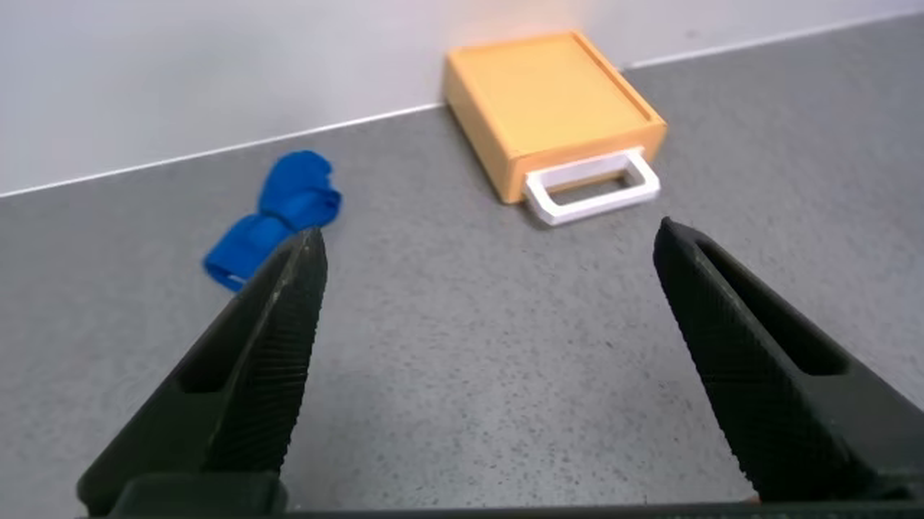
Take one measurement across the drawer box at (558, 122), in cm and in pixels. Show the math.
Actual size: about 20.8 cm
Edge pixels: (473, 145), (645, 100)
Apparent size = sqrt((645 - 473)^2 + (145 - 100)^2) = 178 px
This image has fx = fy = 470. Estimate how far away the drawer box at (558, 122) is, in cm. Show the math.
Depth = focal length * actual size / apparent size = 470 * 20.8 / 178 = 54.9 cm
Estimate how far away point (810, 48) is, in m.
0.775
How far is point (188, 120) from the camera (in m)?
0.544
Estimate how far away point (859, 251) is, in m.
0.525
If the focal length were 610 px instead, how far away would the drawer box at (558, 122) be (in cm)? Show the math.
Depth = focal length * actual size / apparent size = 610 * 20.8 / 178 = 71.3 cm
